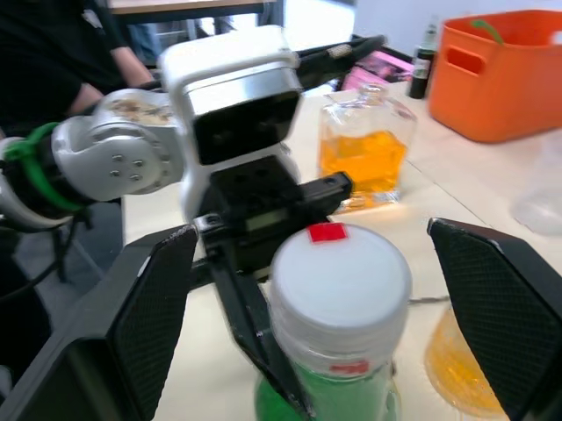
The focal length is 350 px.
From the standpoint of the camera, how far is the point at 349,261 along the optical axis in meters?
0.088

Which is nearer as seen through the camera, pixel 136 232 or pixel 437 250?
pixel 437 250

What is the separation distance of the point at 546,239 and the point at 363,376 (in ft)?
1.337

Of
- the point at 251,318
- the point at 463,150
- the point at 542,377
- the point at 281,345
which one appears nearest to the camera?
the point at 542,377

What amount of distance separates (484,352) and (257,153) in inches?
4.58

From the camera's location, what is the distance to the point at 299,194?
15.5 centimetres

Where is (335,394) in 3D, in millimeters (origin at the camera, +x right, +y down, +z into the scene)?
(15, 52, 96)

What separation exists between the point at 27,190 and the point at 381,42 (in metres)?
0.220

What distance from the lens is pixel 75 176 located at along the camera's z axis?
0.679ft

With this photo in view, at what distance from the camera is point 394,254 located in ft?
0.286

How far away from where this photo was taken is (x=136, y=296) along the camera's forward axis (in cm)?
6.4

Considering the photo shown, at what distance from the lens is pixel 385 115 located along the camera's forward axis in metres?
0.370

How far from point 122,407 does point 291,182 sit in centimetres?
11.4

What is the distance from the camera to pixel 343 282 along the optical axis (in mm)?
83

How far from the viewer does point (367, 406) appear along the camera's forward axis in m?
0.104

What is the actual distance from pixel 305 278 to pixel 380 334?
0.021m

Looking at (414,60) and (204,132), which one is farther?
(414,60)

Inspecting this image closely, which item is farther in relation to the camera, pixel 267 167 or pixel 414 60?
pixel 414 60

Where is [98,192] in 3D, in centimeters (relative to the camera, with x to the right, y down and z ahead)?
(-11.6, -1.0, 21.9)

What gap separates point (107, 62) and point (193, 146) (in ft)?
3.218

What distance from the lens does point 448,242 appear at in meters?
0.093

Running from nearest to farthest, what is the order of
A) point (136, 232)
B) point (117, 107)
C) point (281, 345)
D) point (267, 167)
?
1. point (281, 345)
2. point (267, 167)
3. point (117, 107)
4. point (136, 232)

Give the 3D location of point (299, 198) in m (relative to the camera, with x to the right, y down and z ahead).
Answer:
(0.008, -0.004, 0.154)
